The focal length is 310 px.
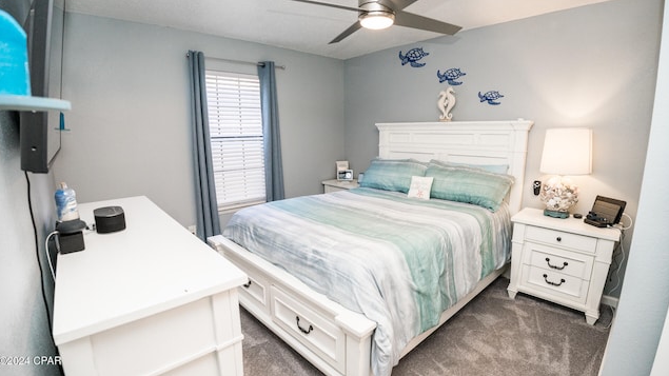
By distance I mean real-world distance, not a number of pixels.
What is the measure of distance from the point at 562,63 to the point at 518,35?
1.53 feet

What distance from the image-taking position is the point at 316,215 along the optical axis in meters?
2.45

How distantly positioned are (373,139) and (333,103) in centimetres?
81

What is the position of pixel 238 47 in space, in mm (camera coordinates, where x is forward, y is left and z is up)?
(3479, 1082, 1580)

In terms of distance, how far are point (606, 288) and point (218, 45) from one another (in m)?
4.27

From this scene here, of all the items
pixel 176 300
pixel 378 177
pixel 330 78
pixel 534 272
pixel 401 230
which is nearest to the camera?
pixel 176 300

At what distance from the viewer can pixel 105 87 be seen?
9.10 feet

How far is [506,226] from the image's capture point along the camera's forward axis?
270 cm

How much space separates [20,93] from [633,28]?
3.39 metres

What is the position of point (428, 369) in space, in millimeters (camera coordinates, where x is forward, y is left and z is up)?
(1845, -561, -1085)

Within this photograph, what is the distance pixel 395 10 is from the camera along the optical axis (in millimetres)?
1870

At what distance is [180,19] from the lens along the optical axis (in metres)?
2.83

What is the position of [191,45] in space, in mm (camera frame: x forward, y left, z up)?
(3166, 1472, 1460)

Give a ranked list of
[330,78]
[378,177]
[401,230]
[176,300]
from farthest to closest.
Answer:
[330,78] > [378,177] > [401,230] > [176,300]

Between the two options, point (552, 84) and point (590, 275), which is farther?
point (552, 84)

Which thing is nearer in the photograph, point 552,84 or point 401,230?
point 401,230

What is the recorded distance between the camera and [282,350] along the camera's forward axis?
80.0 inches

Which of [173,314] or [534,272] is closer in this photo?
[173,314]

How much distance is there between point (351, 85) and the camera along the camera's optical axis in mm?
4453

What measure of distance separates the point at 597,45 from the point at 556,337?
2236mm

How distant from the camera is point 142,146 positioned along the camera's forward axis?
119 inches

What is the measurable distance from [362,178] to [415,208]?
1.08m

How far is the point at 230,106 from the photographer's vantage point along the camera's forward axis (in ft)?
11.6
